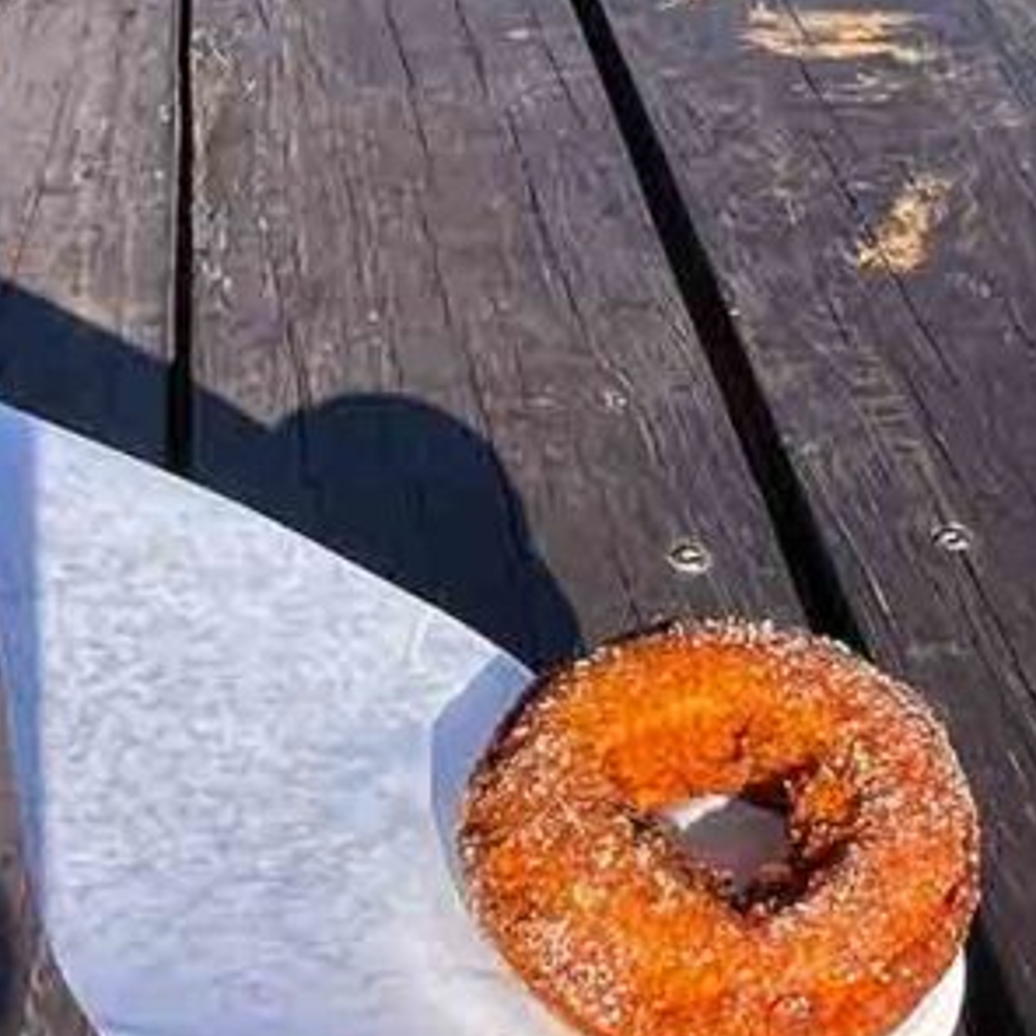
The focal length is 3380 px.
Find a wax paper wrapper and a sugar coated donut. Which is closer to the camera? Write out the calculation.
Wax paper wrapper: at (246, 792), depth ≈ 59.1 cm
Sugar coated donut: at (677, 908), depth ≈ 51.6 cm
Depths: 51.6 < 59.1
Answer: sugar coated donut
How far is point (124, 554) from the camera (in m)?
0.65
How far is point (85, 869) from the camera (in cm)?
56.9
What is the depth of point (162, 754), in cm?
59.8
